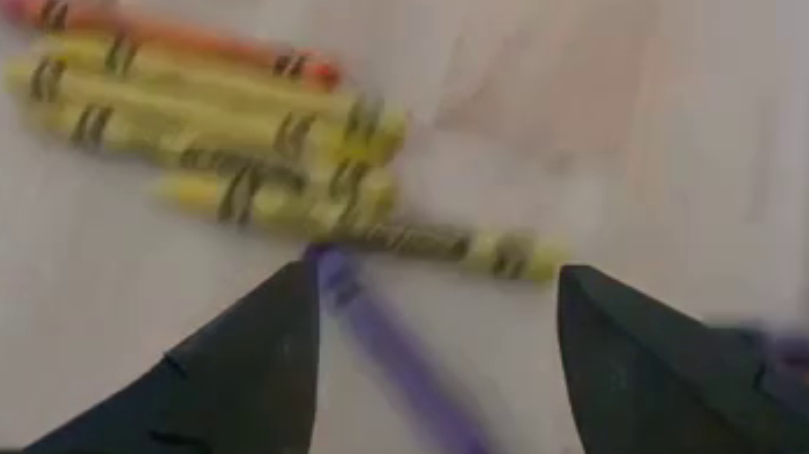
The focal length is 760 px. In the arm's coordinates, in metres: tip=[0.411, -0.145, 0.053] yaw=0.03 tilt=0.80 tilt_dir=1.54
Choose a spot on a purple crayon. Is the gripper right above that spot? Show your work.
Purple crayon: at (423, 399)
Where the gripper would land: (405, 369)
Error right in the image ≈ 0.004 m
Error up in the image ≈ -0.006 m
Image right, in the arm's axes = (cos(yaw), sin(yaw)) = (cos(0.03), sin(0.03)) = (1.000, 0.030)
Image up, in the arm's axes = (-sin(yaw), cos(yaw)) = (-0.030, 1.000)
Move = error right × image right + error up × image up = 0.004 × (1.000, 0.030) + (-0.006) × (-0.030, 1.000) = (0.004, -0.006) m
Target = tip + move = (0.411, -0.145) + (0.004, -0.006) = (0.415, -0.151) m
Distance to move = √(0.004² + (-0.006)²) = 0.007 m
Lined up (within 0.02 m)? 0.007 < 0.02, so yes
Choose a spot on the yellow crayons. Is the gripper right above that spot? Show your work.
Yellow crayons: at (213, 122)
Where the gripper would land: (405, 369)
Error right in the image ≈ -0.044 m
Error up in the image ≈ 0.054 m
Image right, in the arm's axes = (cos(yaw), sin(yaw)) = (cos(0.03), sin(0.03)) = (1.000, 0.030)
Image up, in the arm's axes = (-sin(yaw), cos(yaw)) = (-0.030, 1.000)
Move = error right × image right + error up × image up = -0.044 × (1.000, 0.030) + 0.054 × (-0.030, 1.000) = (-0.046, 0.053) m
Target = tip + move = (0.411, -0.145) + (-0.046, 0.053) = (0.365, -0.092) m
Distance to move = √((-0.046)² + 0.053²) = 0.070 m
Lined up (within 0.02 m)? 0.070 ≥ 0.02, so no
